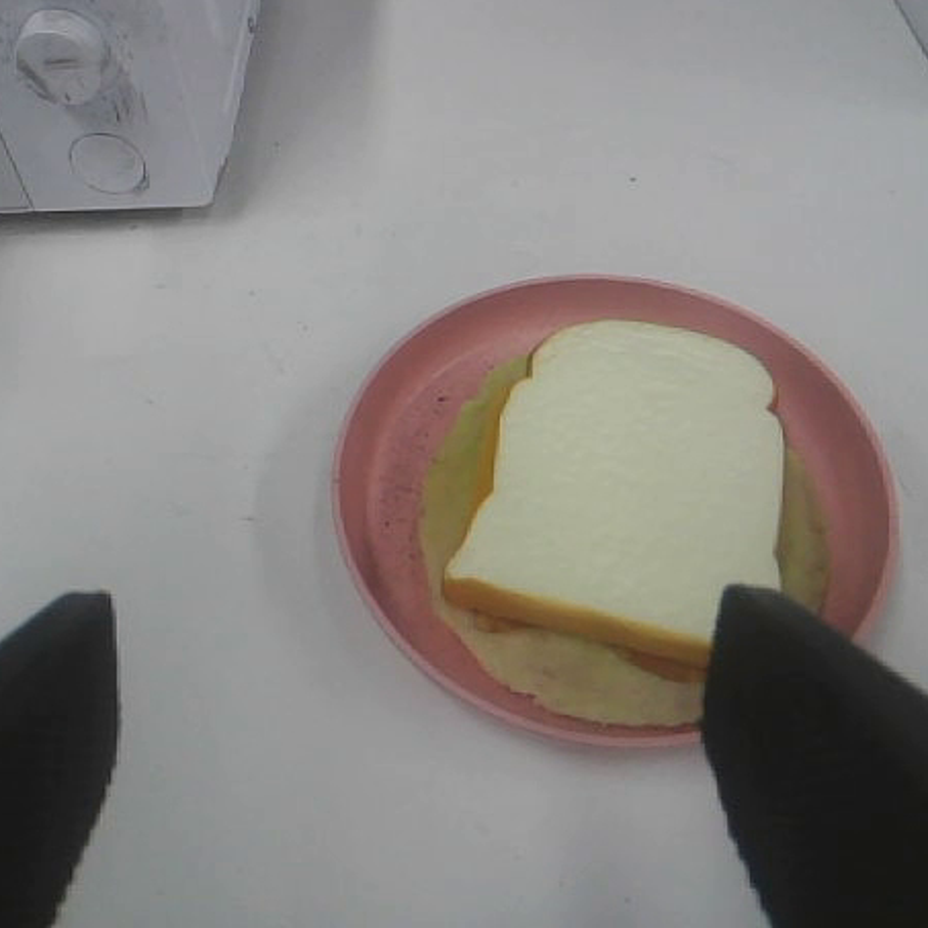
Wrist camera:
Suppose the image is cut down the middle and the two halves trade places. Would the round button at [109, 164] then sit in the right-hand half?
Yes.
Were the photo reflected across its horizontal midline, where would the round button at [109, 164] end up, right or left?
Left.
